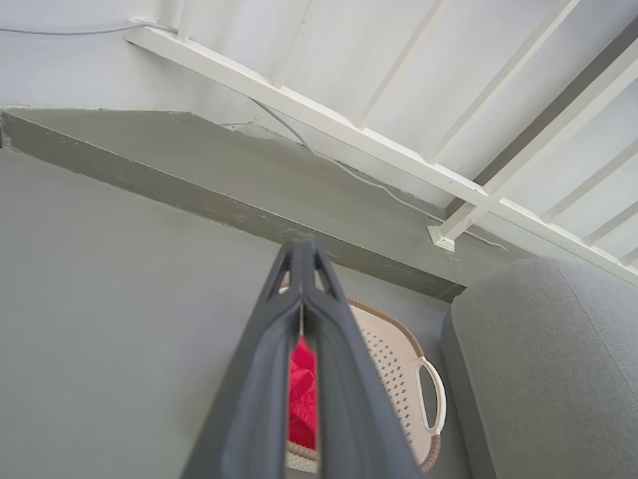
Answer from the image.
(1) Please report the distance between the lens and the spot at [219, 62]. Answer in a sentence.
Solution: The spot at [219, 62] sits about 60.2 centimetres away.
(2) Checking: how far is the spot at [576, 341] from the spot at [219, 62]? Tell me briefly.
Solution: Roughly 73.7 centimetres in a straight line.
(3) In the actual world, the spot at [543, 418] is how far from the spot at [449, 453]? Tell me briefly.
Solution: Just about 18.8 centimetres.
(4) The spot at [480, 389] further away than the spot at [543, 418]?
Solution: yes
